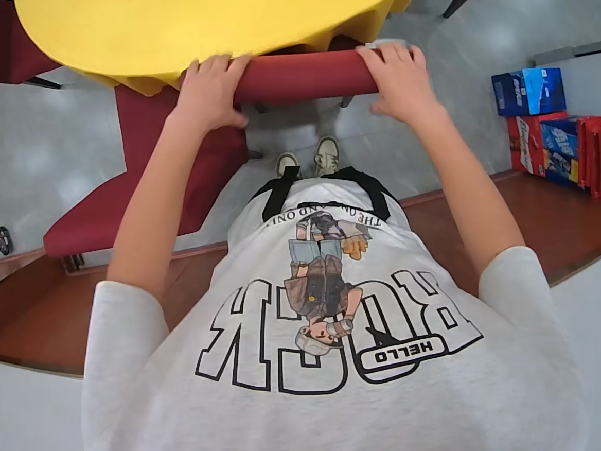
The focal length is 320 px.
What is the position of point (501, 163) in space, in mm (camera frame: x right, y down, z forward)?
(1097, -316, 1457)

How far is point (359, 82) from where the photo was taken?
1.567ft

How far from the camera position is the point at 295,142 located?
140.9 cm

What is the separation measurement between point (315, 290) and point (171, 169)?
22.3 cm

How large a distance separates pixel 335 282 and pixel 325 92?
326mm

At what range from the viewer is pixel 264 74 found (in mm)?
447

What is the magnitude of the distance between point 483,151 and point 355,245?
59.00 inches

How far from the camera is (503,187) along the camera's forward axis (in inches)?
53.69

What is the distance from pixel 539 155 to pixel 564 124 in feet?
0.86

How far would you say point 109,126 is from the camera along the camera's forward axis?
4.415 feet

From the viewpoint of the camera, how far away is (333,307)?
266mm

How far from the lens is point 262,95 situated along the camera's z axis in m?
0.46

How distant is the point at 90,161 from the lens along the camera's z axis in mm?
1380

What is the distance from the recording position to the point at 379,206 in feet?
1.67

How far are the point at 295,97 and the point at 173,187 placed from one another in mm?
244

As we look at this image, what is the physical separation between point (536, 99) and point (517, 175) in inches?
16.79

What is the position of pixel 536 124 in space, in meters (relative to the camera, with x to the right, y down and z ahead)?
(1.117, -0.451, 1.136)

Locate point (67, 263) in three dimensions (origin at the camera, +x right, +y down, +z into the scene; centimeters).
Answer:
(-144.2, 27.6, 156.5)
